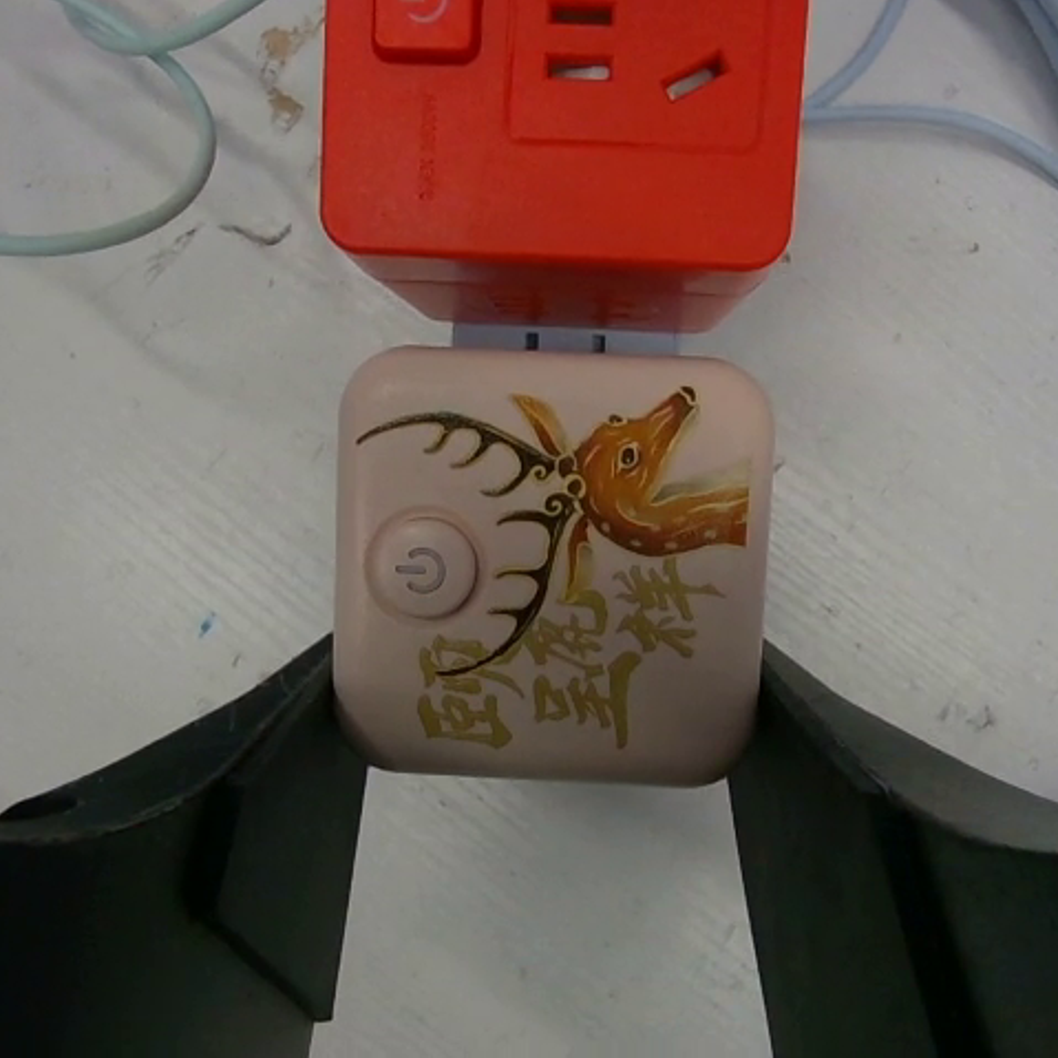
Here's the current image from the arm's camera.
Suppose the image is a map with north at the bottom. Is the deer-printed cube near <555, 515> north of the plug near <546, 162>?
Options: yes | no
=> yes
If this photo were rotated 180 degrees, which would then sit nearer the top edge, the deer-printed cube near <555, 515> or the plug near <546, 162>?
Options: the deer-printed cube | the plug
=> the deer-printed cube
